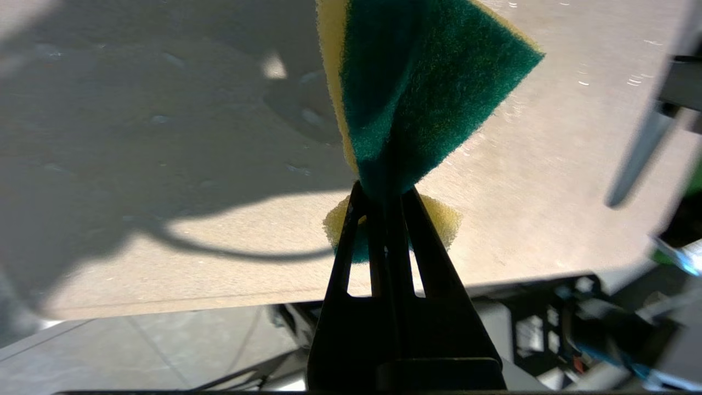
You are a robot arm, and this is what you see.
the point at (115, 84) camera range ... 237 mm
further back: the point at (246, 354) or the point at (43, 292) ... the point at (246, 354)
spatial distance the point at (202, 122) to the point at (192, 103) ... 15 mm
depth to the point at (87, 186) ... 240 mm
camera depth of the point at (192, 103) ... 262 mm
